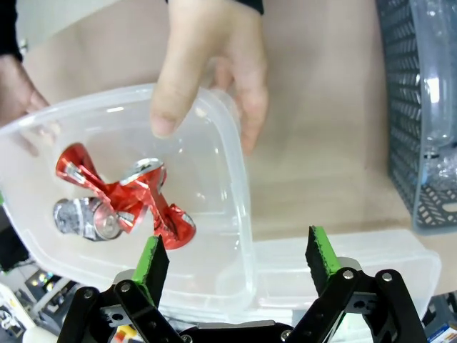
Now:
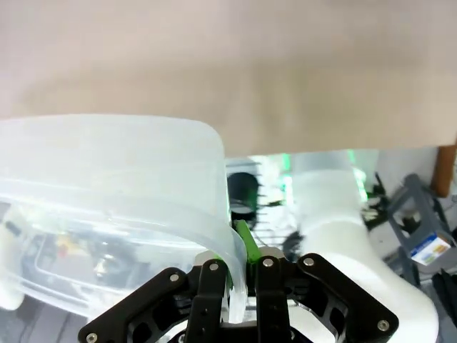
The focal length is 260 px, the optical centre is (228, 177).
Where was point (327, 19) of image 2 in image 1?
[402, 235]
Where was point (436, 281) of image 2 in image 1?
out of view
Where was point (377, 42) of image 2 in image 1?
[427, 244]
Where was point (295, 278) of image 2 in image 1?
on the gripper
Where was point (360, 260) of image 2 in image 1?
out of view
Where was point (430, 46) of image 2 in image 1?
out of view
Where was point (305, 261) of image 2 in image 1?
on the gripper
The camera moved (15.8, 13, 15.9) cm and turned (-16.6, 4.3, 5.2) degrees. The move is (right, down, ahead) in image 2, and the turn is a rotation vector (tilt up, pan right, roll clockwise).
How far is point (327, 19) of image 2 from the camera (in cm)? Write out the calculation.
In image 1: (402, 235)
Lens distortion: too large to triangulate
Depth by eye ~ 22.5 cm
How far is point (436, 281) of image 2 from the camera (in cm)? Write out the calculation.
In image 1: out of view, so can't triangulate
Depth by eye ~ 161.0 cm
